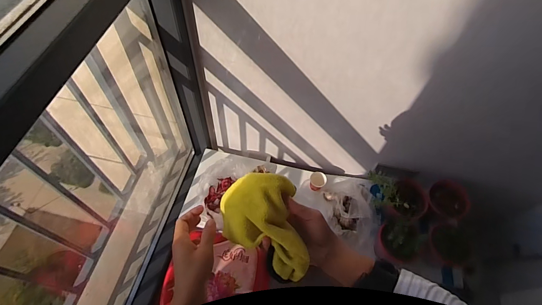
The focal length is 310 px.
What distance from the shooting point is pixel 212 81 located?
3.645 ft

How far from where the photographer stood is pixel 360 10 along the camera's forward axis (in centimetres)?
78.0

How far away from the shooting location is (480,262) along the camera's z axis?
1.441 meters

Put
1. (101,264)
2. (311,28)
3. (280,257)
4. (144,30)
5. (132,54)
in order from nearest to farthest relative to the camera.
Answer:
(280,257) < (311,28) < (144,30) < (132,54) < (101,264)

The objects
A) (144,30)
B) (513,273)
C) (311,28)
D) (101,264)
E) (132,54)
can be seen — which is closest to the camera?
(311,28)

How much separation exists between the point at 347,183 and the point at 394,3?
0.767m

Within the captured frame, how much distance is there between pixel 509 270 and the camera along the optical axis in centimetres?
139.5

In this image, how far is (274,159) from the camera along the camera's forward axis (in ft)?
4.716

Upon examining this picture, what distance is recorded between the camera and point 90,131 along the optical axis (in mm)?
1569

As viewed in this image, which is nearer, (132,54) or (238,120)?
(132,54)

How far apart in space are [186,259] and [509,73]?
136.2 cm

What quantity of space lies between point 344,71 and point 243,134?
1.803 ft

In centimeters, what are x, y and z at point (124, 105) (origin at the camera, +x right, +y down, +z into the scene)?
(-55.7, -17.9, 117.1)

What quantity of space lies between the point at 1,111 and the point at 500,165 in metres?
1.666

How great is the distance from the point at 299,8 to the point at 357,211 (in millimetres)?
744

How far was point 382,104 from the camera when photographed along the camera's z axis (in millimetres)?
1028

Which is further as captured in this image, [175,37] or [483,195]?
[483,195]

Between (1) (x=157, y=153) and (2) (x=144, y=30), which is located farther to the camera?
(1) (x=157, y=153)

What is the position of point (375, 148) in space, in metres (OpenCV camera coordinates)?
(0.418, -0.016, 1.231)

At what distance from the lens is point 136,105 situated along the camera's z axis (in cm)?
128.8

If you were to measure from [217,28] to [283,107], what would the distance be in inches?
14.71

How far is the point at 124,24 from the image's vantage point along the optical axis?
943mm

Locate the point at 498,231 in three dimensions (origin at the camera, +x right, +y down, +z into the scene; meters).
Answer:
(1.032, 0.360, 1.399)
